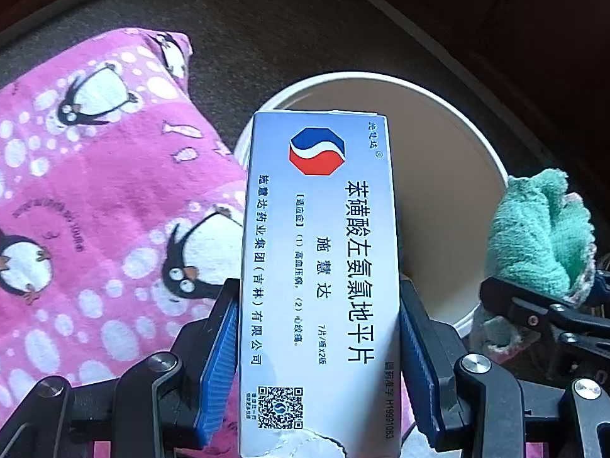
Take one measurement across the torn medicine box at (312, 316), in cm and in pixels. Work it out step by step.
Actual size ≈ 4.3 cm
Endpoints: (241, 316), (398, 316)
Size in the image = 398 - 241 = 157 px
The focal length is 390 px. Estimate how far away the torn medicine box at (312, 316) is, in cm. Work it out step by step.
Depth = focal length · actual size / size in the image = 390 · 4.3 / 157 = 10.7 cm
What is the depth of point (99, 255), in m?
0.176
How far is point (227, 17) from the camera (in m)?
1.026
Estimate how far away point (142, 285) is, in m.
0.174
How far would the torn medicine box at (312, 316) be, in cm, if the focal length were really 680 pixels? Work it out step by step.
Depth = focal length · actual size / size in the image = 680 · 4.3 / 157 = 18.6 cm
